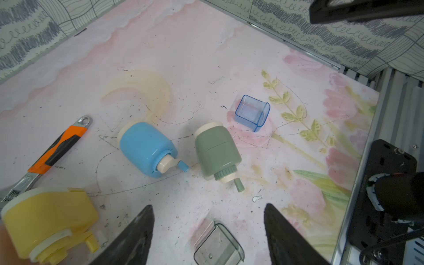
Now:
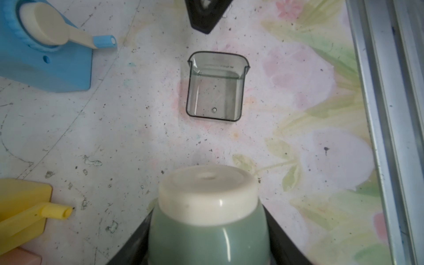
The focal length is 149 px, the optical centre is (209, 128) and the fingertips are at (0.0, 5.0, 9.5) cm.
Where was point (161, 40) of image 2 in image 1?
[211, 182]
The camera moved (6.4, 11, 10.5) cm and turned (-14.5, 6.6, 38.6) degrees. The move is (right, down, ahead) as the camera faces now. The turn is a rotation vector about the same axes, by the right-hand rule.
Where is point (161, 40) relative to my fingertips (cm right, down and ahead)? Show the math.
Match in image 1: (211, 182)
Lens distortion: small, but non-square pixels can throw off triangulation
Depth ≈ 17.2 cm
Right of the camera ≈ -5.6 cm
Down from the camera ≈ -9.6 cm
Offset = (right, down, depth) − fingertips = (-5.6, -9.6, 17.2) − (0.0, 5.0, 9.5) = (-5.6, -14.6, 7.7) cm
Between the fingers? no
